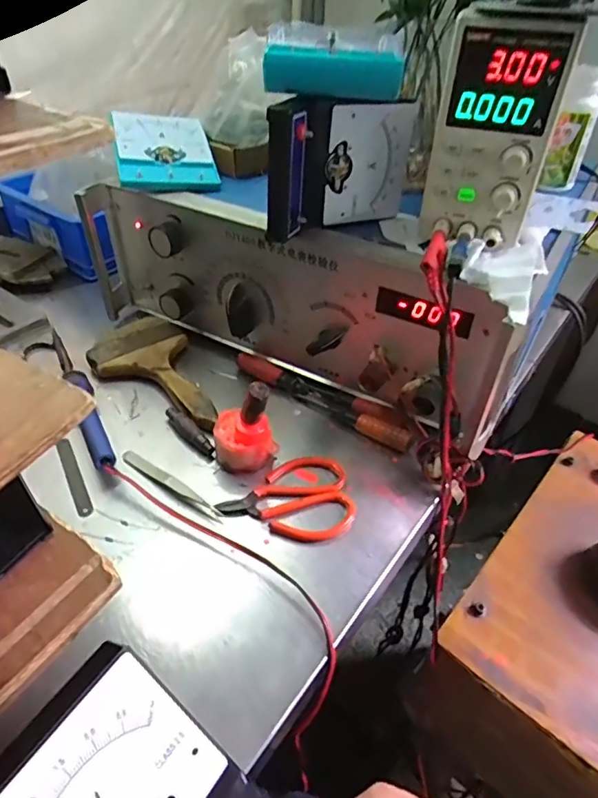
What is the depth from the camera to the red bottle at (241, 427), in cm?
41.7
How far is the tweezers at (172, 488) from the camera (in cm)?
41.4
